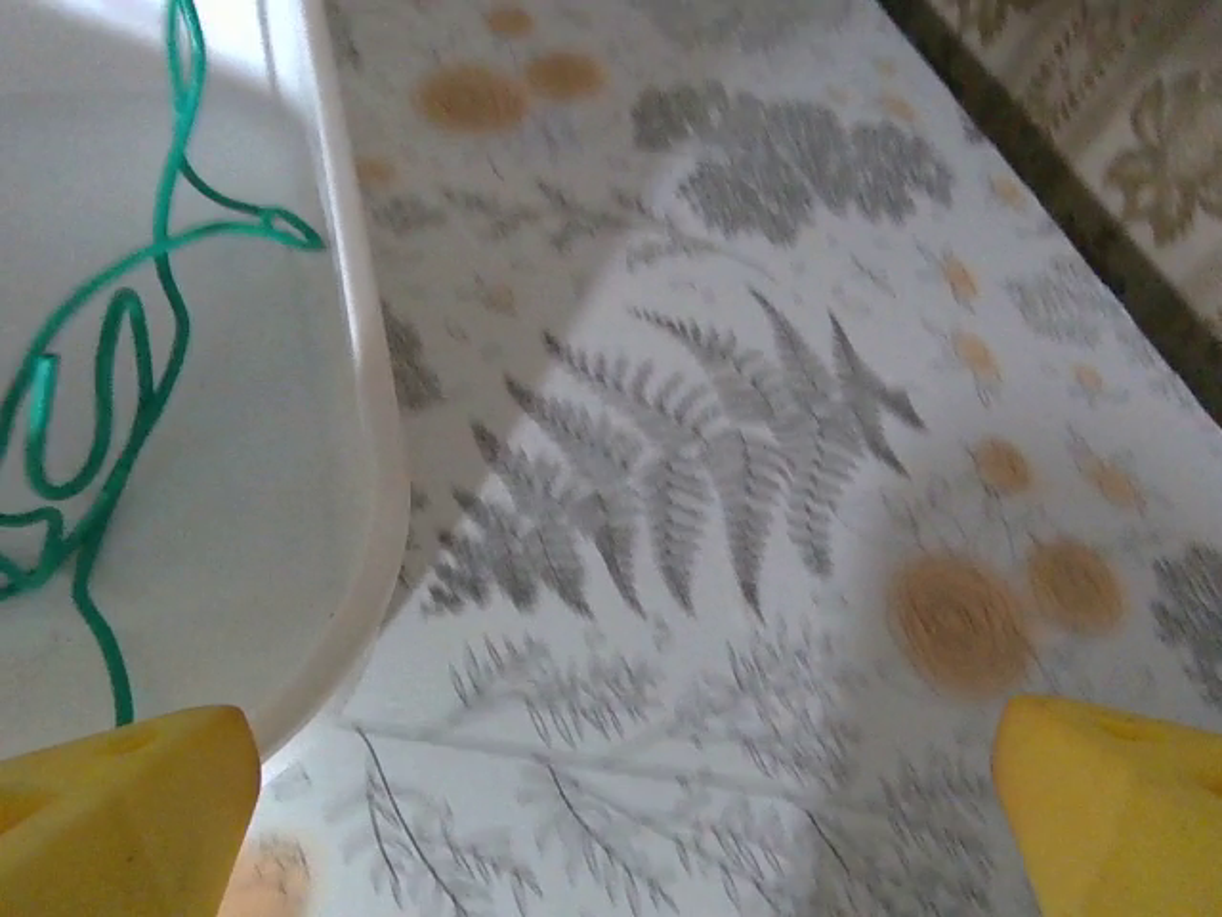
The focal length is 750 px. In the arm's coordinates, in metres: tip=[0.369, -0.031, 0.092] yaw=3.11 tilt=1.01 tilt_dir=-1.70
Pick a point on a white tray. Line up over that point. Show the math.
White tray: pixel (243, 581)
Going straight down, the gripper lands at: (566, 817)
Gap right in the image: about -0.075 m
Gap up in the image: about 0.048 m
Image right, in the arm's axes = (cos(yaw), sin(yaw)) = (cos(3.11), sin(3.11)) = (-1.000, 0.032)
Image up, in the arm's axes = (-sin(yaw), cos(yaw)) = (-0.032, -1.000)
Move = gap right * image right + gap up * image up = -0.075 * (-1.000, 0.032) + 0.048 * (-0.032, -1.000) = (0.073, -0.050) m
Target = tip + move = (0.369, -0.031) + (0.073, -0.050) = (0.442, -0.081) m
Length of the move = sqrt(0.073^2 + (-0.050)^2) = 0.088 m
Already lined up (within 0.02 m)? 0.088 >= 0.02, so no
